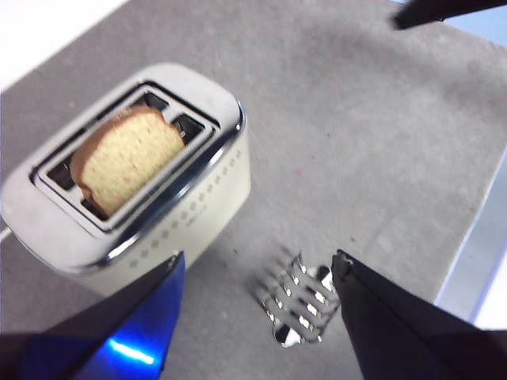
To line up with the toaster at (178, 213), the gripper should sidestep left.
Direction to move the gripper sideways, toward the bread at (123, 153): left.
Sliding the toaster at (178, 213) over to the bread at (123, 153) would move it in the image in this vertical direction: up.
